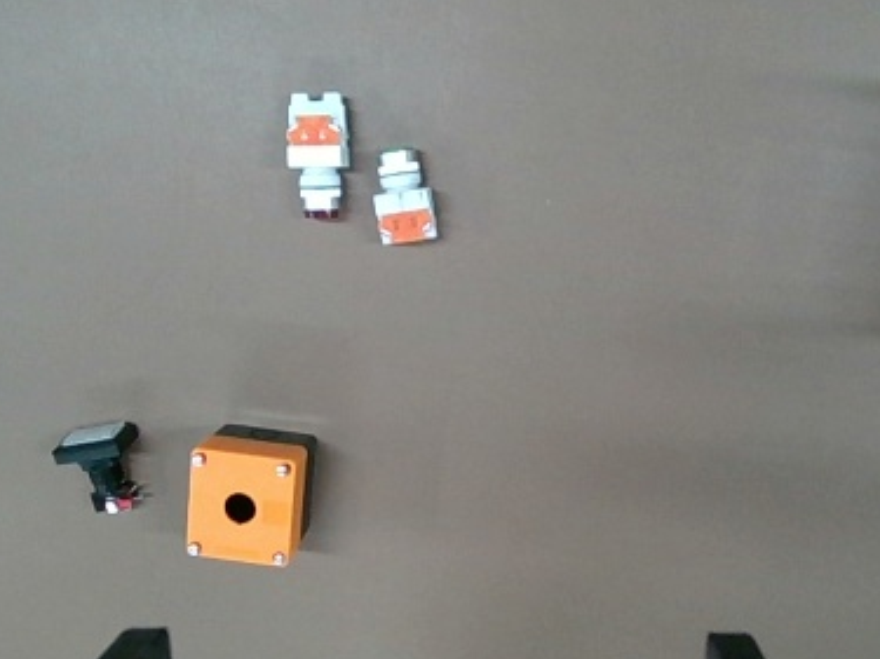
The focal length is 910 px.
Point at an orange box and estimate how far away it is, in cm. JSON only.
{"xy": [252, 493], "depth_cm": 61.1}
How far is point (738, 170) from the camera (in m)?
0.625
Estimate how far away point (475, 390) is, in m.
0.657
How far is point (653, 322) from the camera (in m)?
0.645
